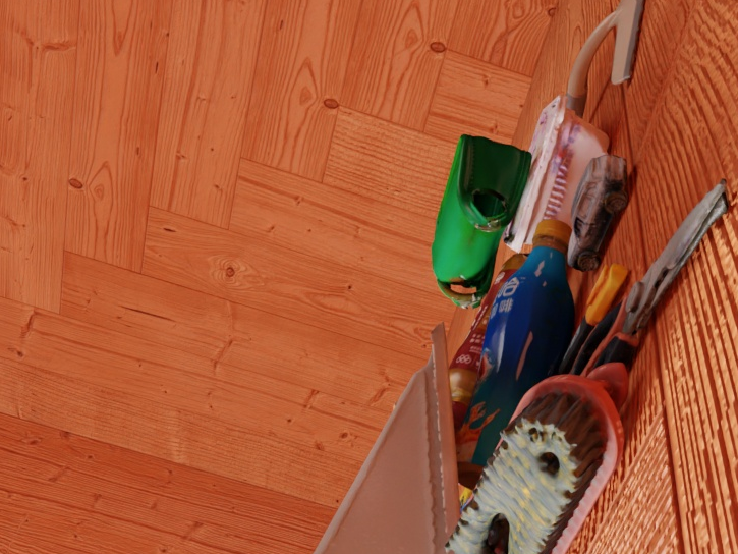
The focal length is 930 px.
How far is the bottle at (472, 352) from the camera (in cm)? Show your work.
Edge pixels: (526, 253), (457, 435)
Physical span parallel to the image plane ≈ 16.5 cm
Span in pixels = √((526 - 457)² + (435 - 253)²) = 195 px
Distance from the camera = focal length · physical span / span in pixels = 930 · 16.5 / 195 = 78.7 cm
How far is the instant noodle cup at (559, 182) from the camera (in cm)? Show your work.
Edge pixels: (579, 117), (512, 251)
Physical span parallel to the image plane ≈ 13.8 cm
Span in pixels = √((579 - 512)² + (251 - 117)²) = 150 px
Distance from the camera = focal length · physical span / span in pixels = 930 · 13.8 / 150 = 85.6 cm
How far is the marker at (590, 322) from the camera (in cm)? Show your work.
Edge pixels: (617, 263), (568, 373)
Physical span parallel to the image plane ≈ 8.0 cm
Span in pixels = √((617 - 568)² + (373 - 263)²) = 120 px
Distance from the camera = focal length · physical span / span in pixels = 930 · 8.0 / 120 = 62.0 cm
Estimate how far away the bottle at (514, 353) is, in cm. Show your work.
Edge pixels: (550, 219), (473, 488)
Physical span parallel to the image plane ≈ 20.9 cm
Span in pixels = √((550 - 473)² + (488 - 219)²) = 280 px
Distance from the camera = focal length · physical span / span in pixels = 930 · 20.9 / 280 = 69.4 cm
